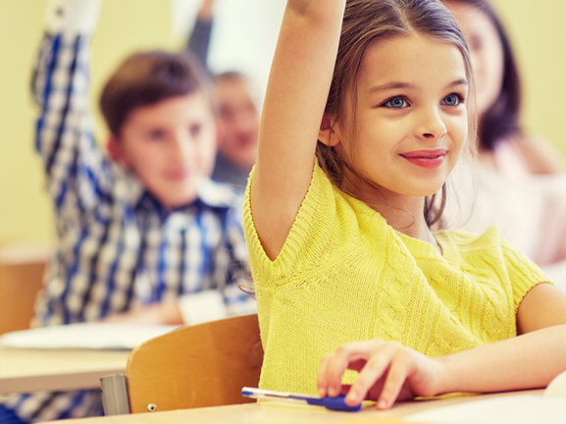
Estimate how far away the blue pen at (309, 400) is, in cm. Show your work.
Opposite edges: (242, 395), (361, 404)
Actual span across the view: about 8.5 cm
Span in pixels = sqrt((361 - 242)^2 + (404 - 395)^2) = 119 px
Focal length: about 2010 px
Distance from the camera = focal length * actual span / span in pixels = 2010 * 8.5 / 119 = 143.6 cm
